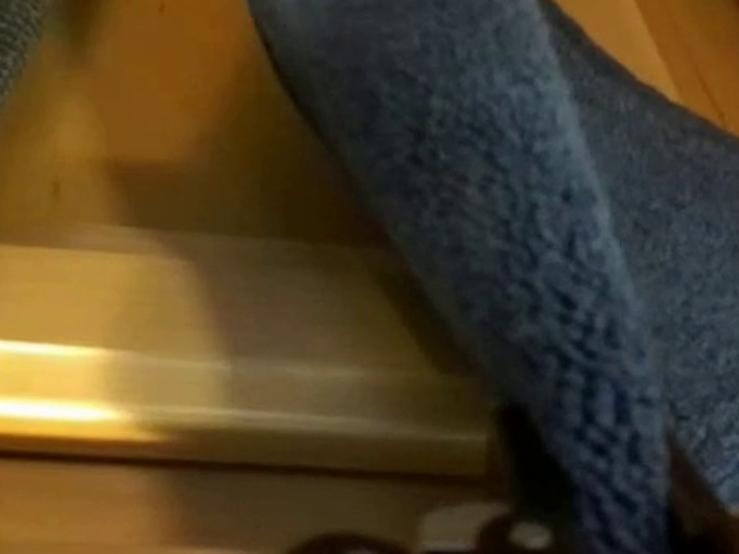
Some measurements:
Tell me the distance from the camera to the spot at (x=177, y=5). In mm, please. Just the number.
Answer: 334
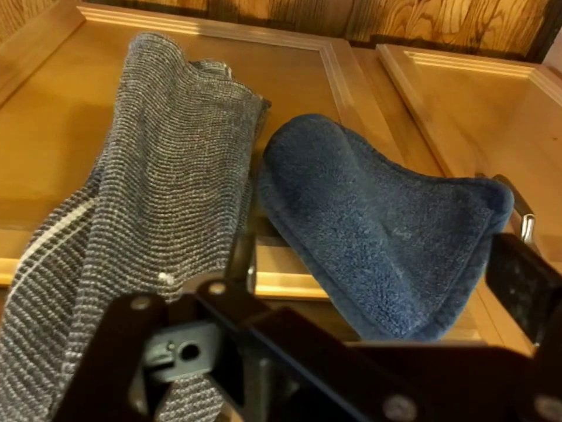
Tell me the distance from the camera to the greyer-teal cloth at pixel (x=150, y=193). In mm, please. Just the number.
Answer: 278
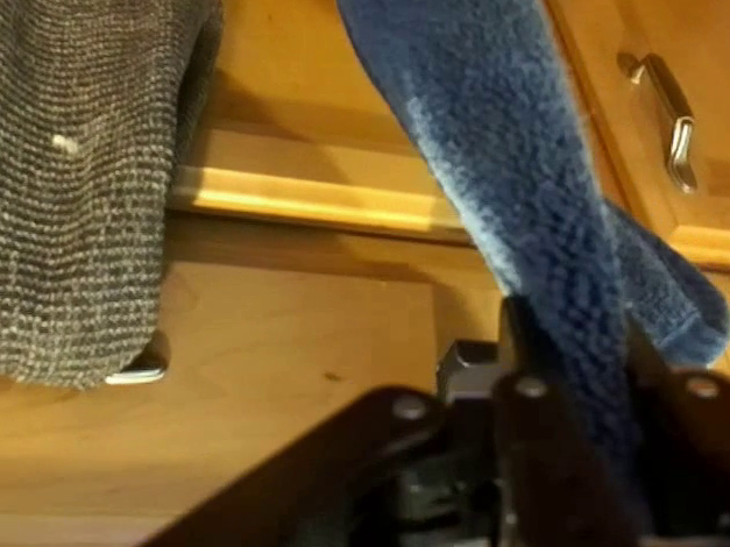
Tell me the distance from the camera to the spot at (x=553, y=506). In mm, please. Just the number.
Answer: 91
